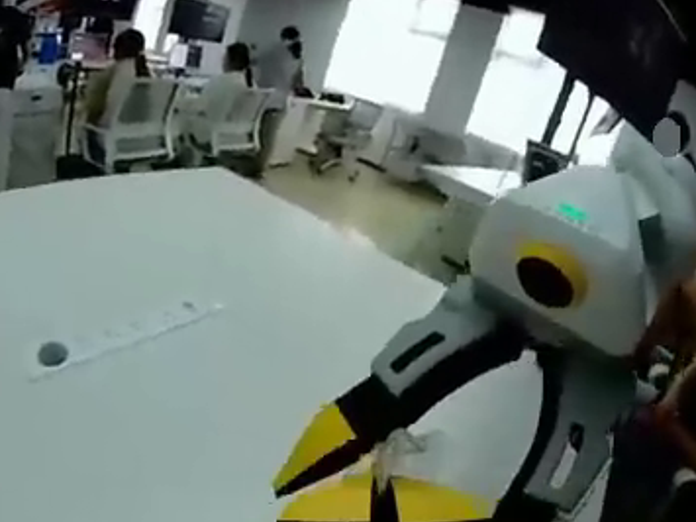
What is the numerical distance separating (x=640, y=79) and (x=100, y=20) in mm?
3525

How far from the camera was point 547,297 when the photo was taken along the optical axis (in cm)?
13.2

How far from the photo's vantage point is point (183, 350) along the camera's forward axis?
0.476m

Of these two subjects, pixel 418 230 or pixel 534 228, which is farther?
pixel 418 230

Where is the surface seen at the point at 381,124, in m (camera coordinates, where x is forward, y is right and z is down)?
(5.375, 0.428, -1.836)

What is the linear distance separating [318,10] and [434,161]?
3078 millimetres

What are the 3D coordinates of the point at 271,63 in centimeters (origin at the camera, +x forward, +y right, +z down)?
(339.8, -70.7, -176.8)

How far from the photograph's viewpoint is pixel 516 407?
542 millimetres

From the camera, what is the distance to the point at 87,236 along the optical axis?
643 mm

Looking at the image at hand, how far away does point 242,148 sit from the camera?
3.084m

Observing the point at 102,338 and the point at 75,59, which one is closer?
the point at 102,338

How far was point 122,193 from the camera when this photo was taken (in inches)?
33.57

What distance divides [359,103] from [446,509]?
17.223 ft

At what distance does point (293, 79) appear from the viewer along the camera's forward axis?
11.576ft

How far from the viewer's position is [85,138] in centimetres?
219.4

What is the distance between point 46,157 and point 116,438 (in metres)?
2.970

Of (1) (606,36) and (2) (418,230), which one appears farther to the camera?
(2) (418,230)

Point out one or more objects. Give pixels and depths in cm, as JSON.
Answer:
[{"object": "round socket", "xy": [53, 354], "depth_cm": 39.1}]
